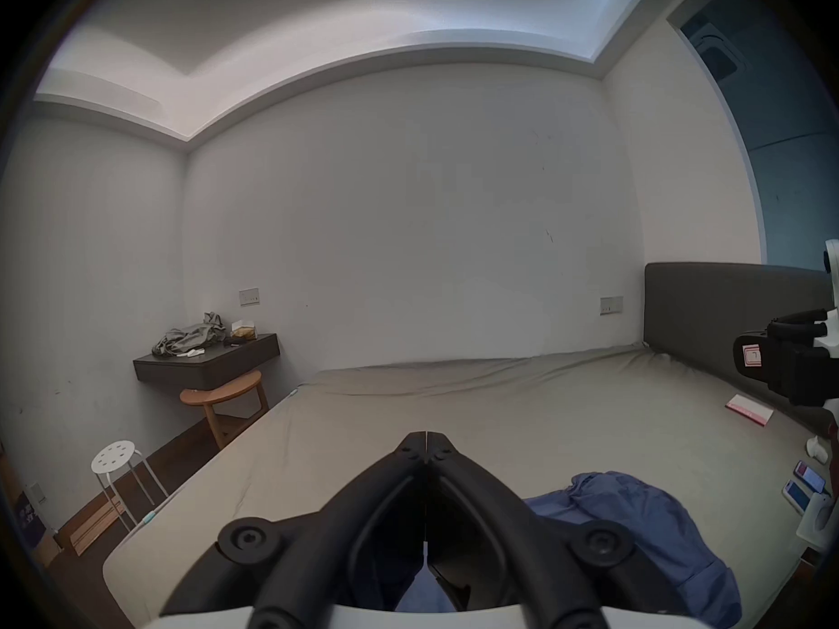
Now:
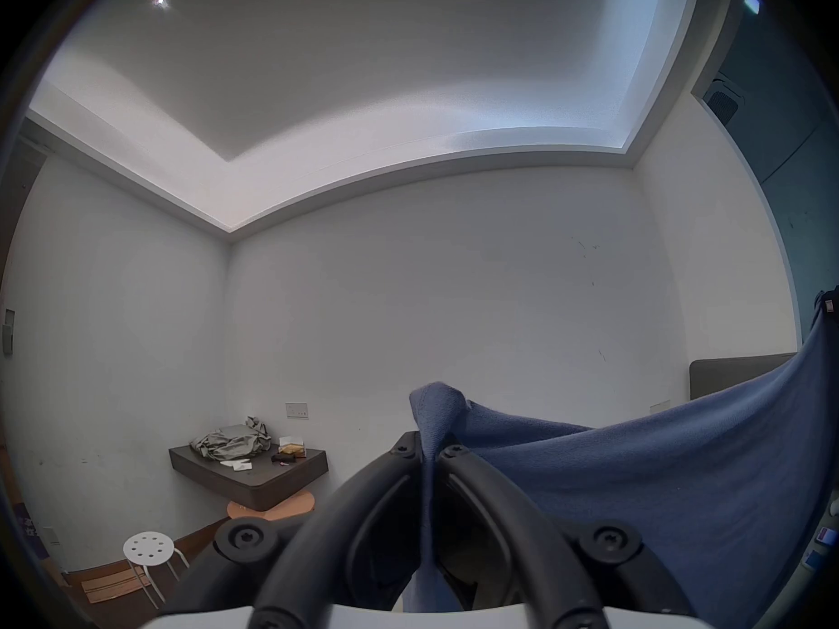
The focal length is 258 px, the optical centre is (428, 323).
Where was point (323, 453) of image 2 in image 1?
[274, 336]
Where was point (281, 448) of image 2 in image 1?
[232, 332]
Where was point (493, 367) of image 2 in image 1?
[435, 236]
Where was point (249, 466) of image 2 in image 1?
[202, 351]
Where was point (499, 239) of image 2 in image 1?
[448, 119]
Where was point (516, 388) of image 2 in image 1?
[458, 257]
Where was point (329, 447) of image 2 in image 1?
[280, 331]
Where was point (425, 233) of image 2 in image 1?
[375, 115]
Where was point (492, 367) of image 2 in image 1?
[434, 236]
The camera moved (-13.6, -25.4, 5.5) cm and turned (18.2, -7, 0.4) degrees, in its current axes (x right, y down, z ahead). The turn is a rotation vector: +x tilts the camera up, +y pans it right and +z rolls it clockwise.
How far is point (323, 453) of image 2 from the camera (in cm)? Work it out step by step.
In image 1: (274, 336)
Lens distortion: too large to triangulate
Estimated depth ≈ 134.8 cm
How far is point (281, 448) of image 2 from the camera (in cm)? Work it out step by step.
In image 1: (232, 332)
Lens distortion: too large to triangulate
Estimated depth ≈ 119.8 cm
